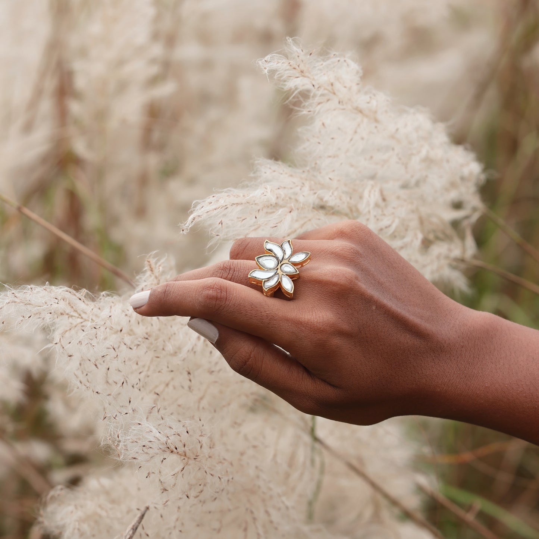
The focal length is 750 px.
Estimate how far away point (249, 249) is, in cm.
39.5
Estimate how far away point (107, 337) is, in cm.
38.6
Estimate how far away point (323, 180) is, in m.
0.43
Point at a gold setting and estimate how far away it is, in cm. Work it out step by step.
Position in the image: (278, 268)
Edges: (262, 290), (293, 249)
Apparent size = sqrt((293 - 262)^2 + (290 - 249)^2) = 51 px
Physical size ≈ 2.6 cm
Depth = focal length * physical size / apparent size = 750 * 2.6 / 51 = 38.2 cm
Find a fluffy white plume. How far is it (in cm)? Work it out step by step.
Position in the image: (357, 171)
Edges: (260, 160), (479, 206)
Apparent size = sqrt((479 - 260)^2 + (206 - 160)^2) = 224 px
Physical size ≈ 13.3 cm
Depth = focal length * physical size / apparent size = 750 * 13.3 / 224 = 44.5 cm
